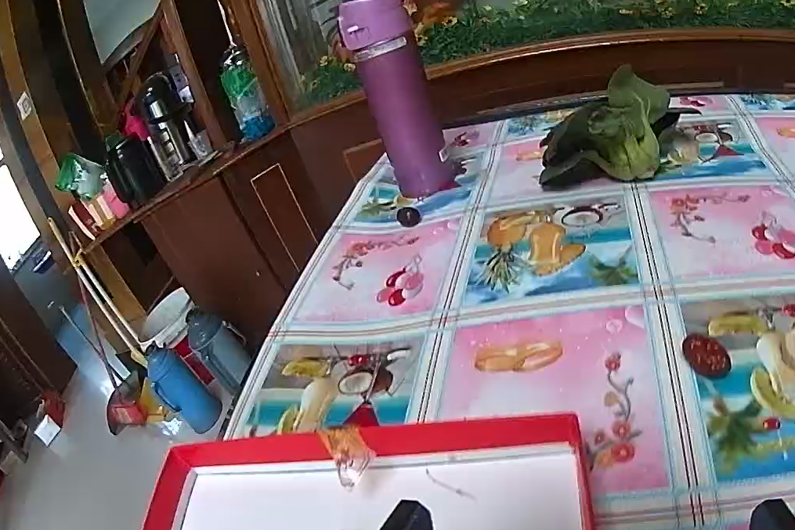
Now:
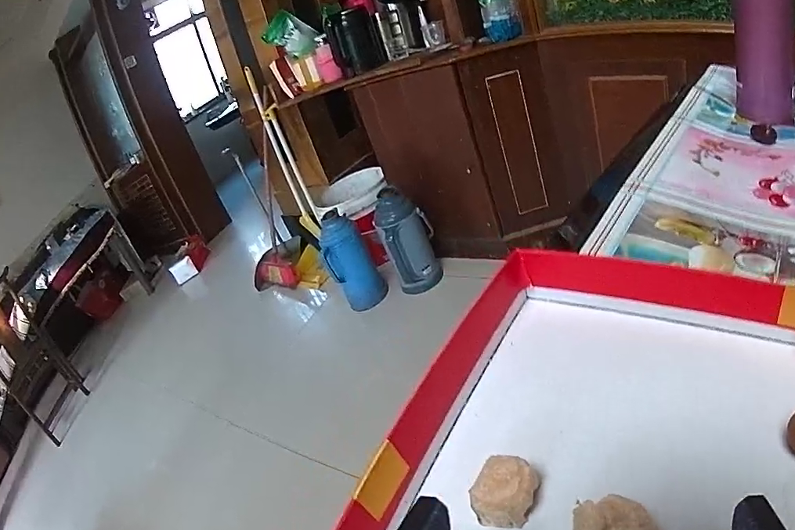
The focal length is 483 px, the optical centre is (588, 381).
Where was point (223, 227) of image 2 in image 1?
[71, 375]
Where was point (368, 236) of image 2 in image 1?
[190, 359]
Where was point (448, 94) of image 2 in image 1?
[221, 205]
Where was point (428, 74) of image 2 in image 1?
[199, 191]
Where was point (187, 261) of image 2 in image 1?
[48, 420]
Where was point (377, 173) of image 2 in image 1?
[182, 294]
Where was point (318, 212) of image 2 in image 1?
[142, 346]
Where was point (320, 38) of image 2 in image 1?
[105, 175]
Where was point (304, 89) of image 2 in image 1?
[102, 229]
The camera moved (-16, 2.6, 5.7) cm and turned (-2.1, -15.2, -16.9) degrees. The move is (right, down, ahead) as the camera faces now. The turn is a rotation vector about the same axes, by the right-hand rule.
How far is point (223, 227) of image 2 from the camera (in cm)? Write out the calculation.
Match in image 1: (71, 375)
Lens distortion: too large to triangulate
Depth by eye ≈ 250.3 cm
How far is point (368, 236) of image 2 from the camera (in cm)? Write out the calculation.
Match in image 1: (190, 359)
Lens distortion: too large to triangulate
Depth by eye ≈ 147.4 cm
